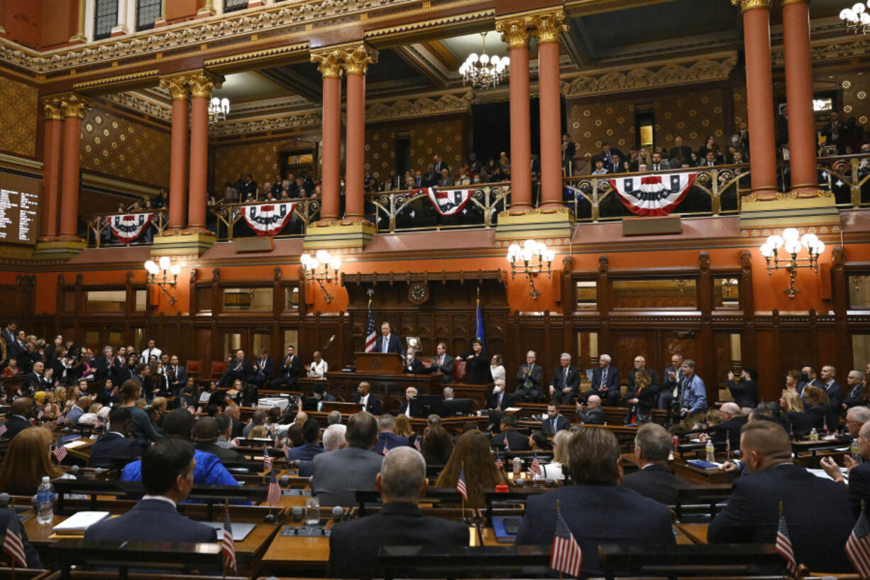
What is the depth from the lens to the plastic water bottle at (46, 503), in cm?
381.1
